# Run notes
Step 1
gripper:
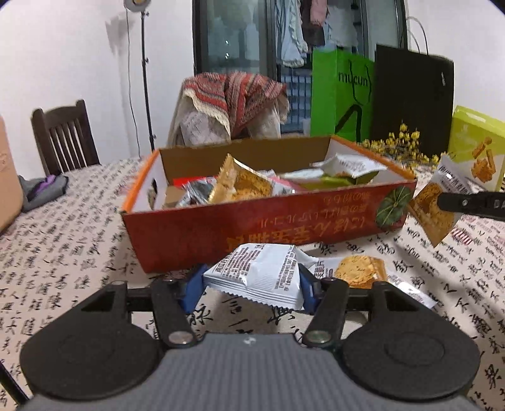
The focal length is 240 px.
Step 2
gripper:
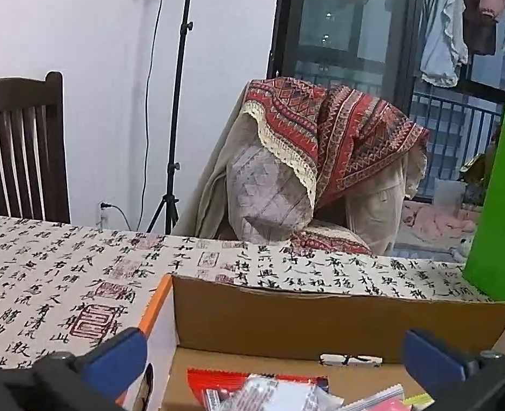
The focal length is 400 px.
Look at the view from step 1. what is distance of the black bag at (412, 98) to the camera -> 0.49 m.
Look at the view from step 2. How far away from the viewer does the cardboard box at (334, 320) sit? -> I'd estimate 0.32 m.
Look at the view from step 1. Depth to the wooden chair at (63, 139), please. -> I'd estimate 0.69 m.
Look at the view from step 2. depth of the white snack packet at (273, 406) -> Its depth is about 0.19 m.
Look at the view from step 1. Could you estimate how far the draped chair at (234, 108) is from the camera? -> Roughly 1.02 m.
